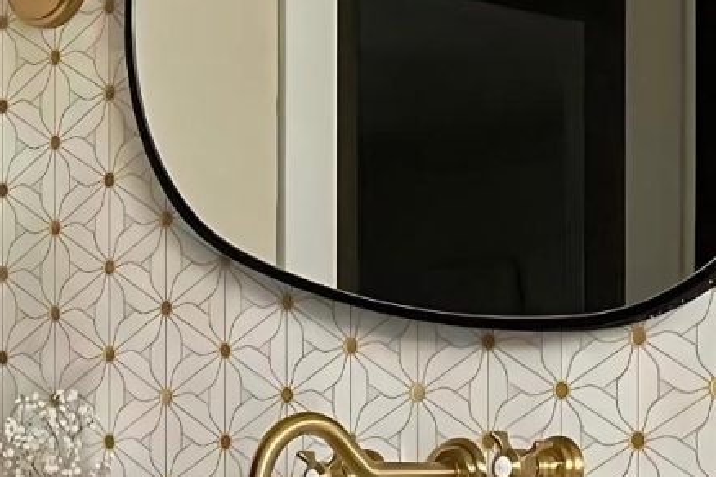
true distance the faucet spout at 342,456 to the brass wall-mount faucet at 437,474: 0.08m.
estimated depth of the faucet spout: 2.13m.
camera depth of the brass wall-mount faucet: 2.15m.
